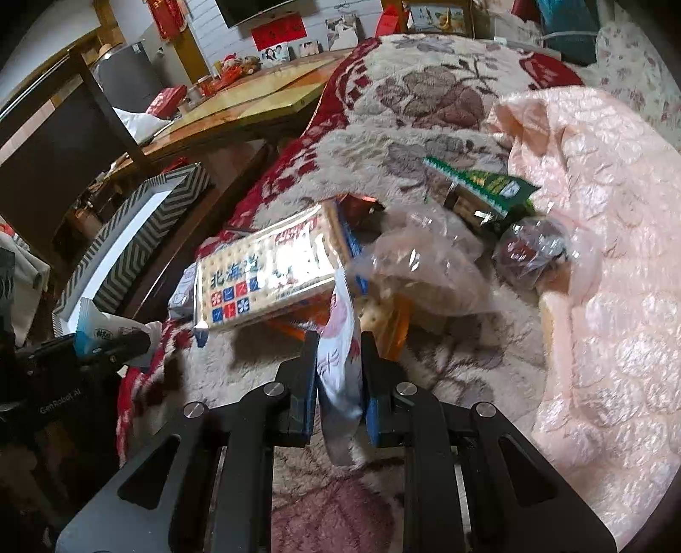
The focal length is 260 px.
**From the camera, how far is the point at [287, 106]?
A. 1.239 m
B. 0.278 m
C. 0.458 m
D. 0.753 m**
C

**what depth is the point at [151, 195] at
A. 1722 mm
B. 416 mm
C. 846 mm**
B

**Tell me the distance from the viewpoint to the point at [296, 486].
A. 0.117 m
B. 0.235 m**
A

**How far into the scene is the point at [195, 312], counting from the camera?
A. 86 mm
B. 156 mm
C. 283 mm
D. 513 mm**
B

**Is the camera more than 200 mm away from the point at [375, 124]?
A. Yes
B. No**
A

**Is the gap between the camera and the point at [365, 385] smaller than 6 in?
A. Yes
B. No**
A

